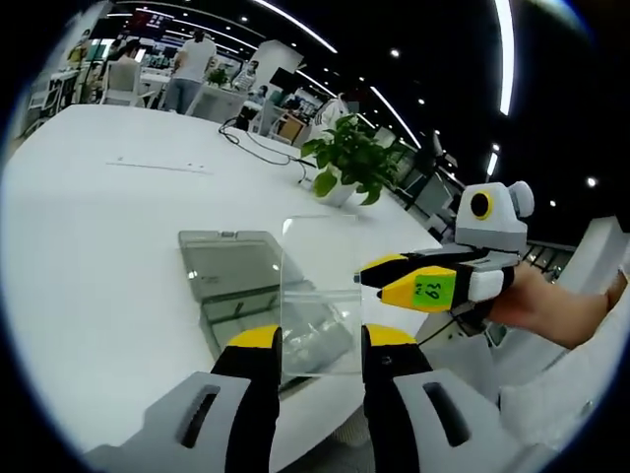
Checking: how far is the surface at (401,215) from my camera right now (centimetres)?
Around 142.9 centimetres.

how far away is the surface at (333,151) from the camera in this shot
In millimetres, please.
Around 643 millimetres.

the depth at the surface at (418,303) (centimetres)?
Around 11.2 centimetres.

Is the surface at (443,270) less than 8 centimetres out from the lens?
No.

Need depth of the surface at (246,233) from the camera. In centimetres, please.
Around 32.5 centimetres.

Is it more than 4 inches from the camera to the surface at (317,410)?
Yes.

